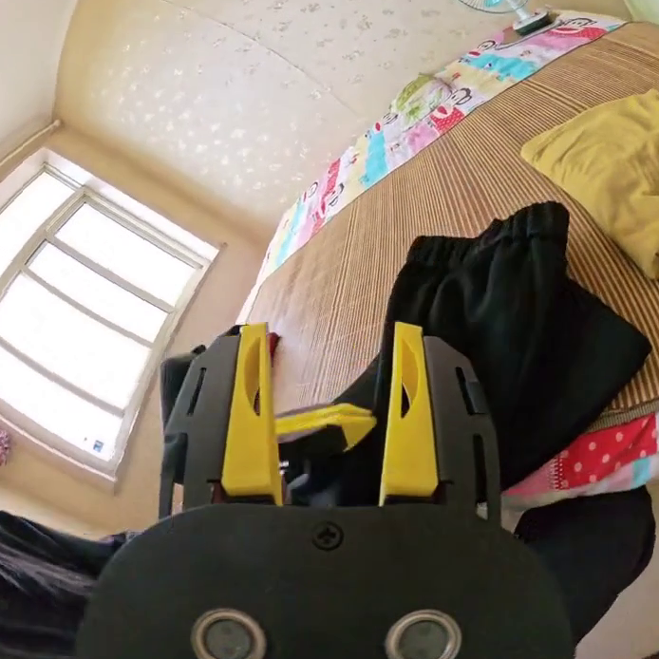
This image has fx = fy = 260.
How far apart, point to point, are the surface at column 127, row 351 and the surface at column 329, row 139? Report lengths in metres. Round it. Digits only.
1.9
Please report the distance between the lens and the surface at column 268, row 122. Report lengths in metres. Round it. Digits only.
1.3
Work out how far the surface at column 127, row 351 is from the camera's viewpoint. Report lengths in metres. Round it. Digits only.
1.5
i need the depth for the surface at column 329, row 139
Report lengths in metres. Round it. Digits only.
1.4
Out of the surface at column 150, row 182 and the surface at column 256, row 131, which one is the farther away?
surface at column 150, row 182
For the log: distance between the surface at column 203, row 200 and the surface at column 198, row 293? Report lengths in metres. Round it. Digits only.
0.8
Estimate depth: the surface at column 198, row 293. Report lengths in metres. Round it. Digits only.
1.8
